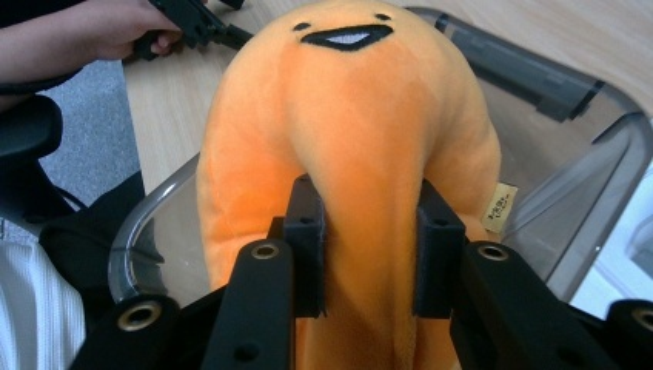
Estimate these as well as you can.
Q: Is the container near (555, 85) farther from the camera than the plush toy near (362, 139)?
a. No
b. Yes
A: b
Q: What is the depth value of point (353, 121)?
a. 4.1 cm
b. 1.1 cm
c. 8.0 cm
d. 2.1 cm
A: c
Q: Tell me how far it is between point (353, 121) and the plush toy near (362, 139). Measure in cm.
A: 0.5 cm
